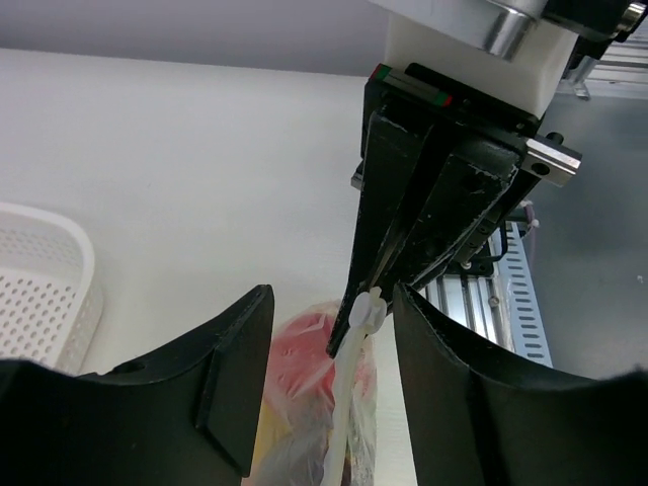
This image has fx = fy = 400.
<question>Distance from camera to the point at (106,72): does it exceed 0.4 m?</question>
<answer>Yes</answer>
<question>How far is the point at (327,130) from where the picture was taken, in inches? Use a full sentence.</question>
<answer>The estimated depth of the point at (327,130) from the camera is 22.9 in.</answer>
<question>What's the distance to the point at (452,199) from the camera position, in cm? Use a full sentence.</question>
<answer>In camera coordinates, the point at (452,199) has a depth of 14.3 cm.</answer>
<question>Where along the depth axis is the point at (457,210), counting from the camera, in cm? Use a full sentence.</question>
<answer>The range from the camera to the point at (457,210) is 14.4 cm.</answer>
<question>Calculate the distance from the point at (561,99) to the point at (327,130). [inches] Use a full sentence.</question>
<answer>The straight-line distance between the point at (561,99) and the point at (327,130) is 16.1 in.</answer>
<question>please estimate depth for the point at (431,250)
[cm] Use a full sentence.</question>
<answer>From the viewpoint of this photo, the point at (431,250) is 16.0 cm away.</answer>
